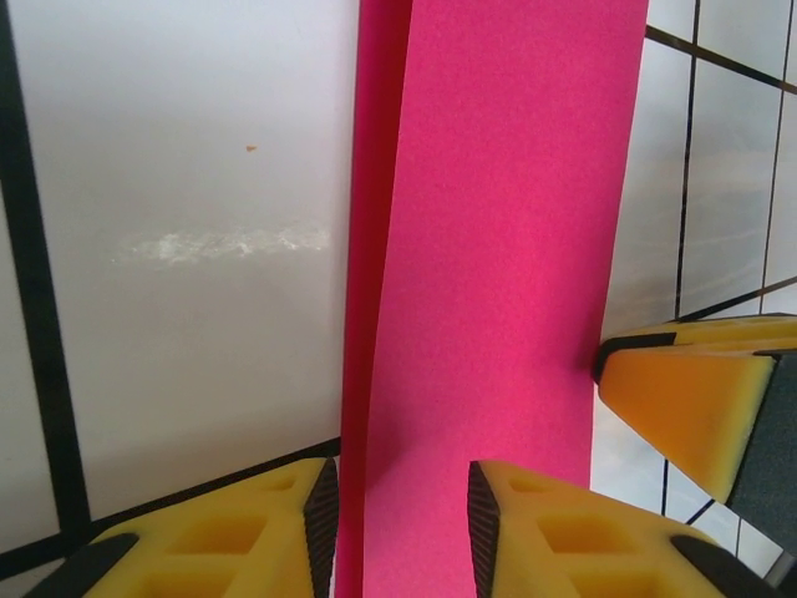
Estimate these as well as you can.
range to the pink paper sheet near 521,86 from gripper tips: 9.4cm
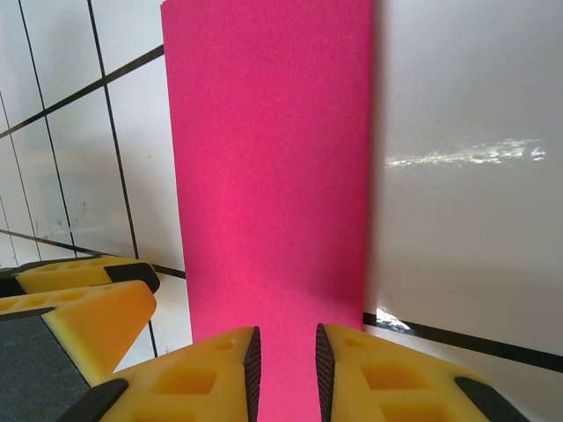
range to the pink paper sheet near 270,83 from gripper tips: 7.8cm
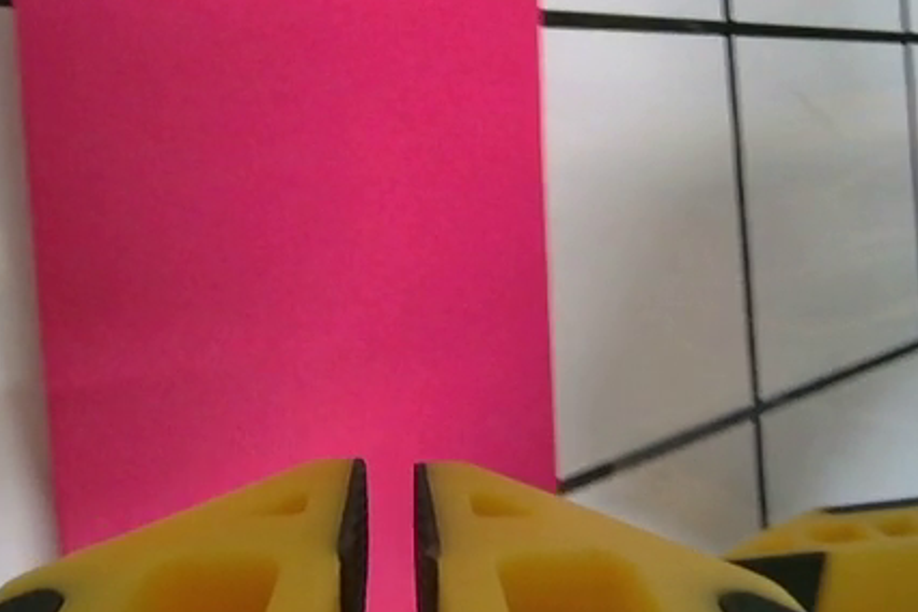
range to the pink paper sheet near 285,156 from gripper tips: 6.8cm
